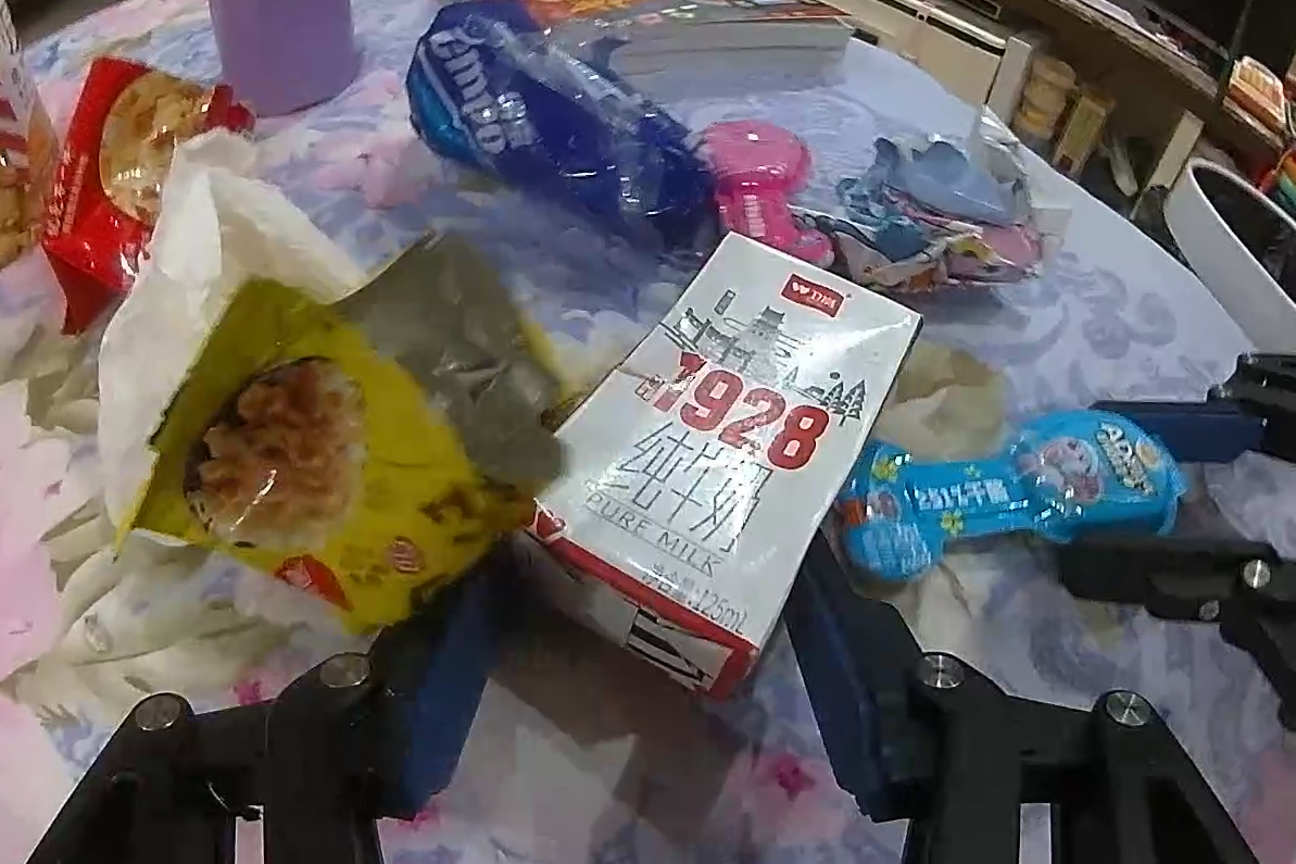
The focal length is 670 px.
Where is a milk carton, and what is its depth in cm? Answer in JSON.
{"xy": [726, 466], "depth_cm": 10.6}
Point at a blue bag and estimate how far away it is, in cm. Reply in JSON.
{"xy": [554, 129], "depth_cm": 17.2}
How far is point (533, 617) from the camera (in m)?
0.12
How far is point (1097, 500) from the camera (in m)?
0.13
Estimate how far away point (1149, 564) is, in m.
0.11
